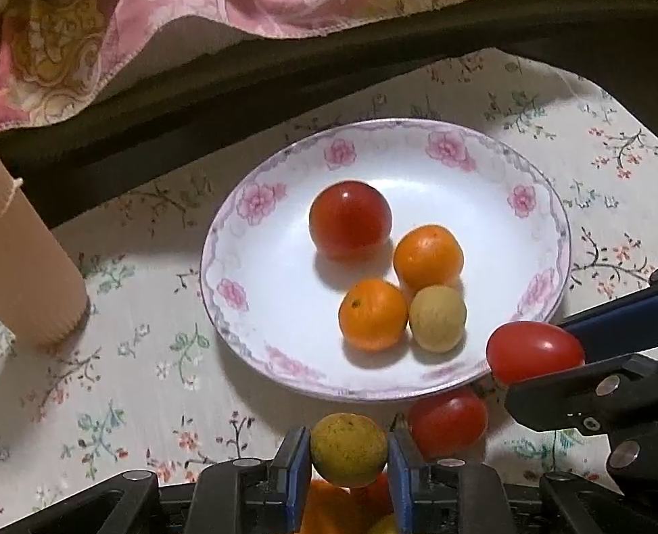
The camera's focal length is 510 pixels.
Please report the distance between the lens and point column 467, row 318. Around 23.1 centimeters.
How far is point column 420, row 382 from me, looking through this camera? It's roughly 19.9 centimeters from the lens.
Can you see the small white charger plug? Nope
